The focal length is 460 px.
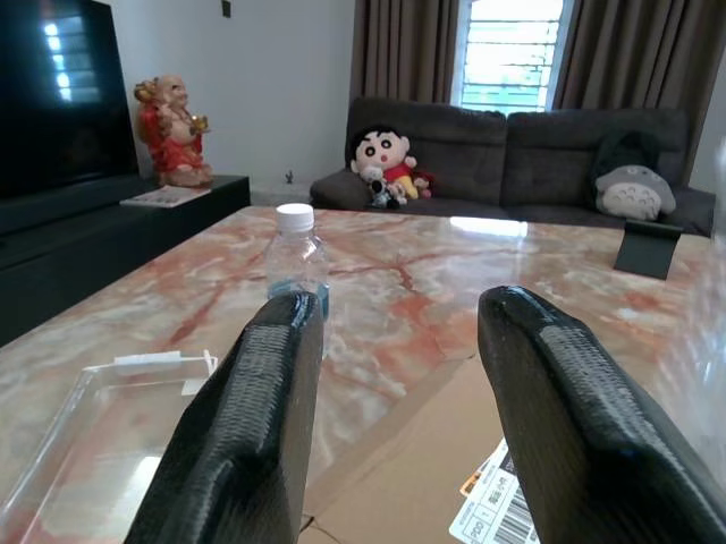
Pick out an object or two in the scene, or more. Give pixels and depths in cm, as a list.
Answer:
- barcode label (494, 509): 25.0 cm

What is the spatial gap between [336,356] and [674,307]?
40.3 cm

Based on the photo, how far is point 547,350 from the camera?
0.07 meters

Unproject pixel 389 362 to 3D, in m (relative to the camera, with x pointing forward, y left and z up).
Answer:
(0.409, -0.020, -0.081)

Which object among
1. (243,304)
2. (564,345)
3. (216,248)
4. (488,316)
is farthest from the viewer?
(216,248)

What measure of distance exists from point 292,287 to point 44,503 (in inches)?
7.96

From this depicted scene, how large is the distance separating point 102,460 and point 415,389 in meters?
0.22

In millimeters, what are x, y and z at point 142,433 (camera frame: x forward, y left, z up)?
(317, 155, -112)

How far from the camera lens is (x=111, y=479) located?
0.28m

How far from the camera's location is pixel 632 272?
631 millimetres

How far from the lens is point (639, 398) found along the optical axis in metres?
0.06

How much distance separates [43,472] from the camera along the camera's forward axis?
0.929ft

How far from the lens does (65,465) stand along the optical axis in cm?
28.9

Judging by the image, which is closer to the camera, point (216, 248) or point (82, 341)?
point (82, 341)

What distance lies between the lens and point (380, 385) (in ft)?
1.24

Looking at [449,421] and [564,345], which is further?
[449,421]

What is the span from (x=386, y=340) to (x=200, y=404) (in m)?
0.39

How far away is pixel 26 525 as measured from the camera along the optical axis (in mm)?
250
